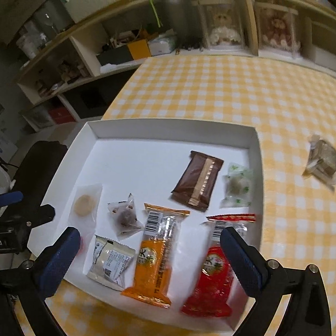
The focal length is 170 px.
From this vantage point, how far off is the green-white packet located at (238, 187)? (in centimeters) 20.2 centimeters
ok so the red packet located at (213, 279) and the cream packet located at (110, 261), which one is further away from the camera in this shot The cream packet
Which has more distance from the camera: the white tray located at (254, 153) or the orange packet located at (155, 257)? The white tray
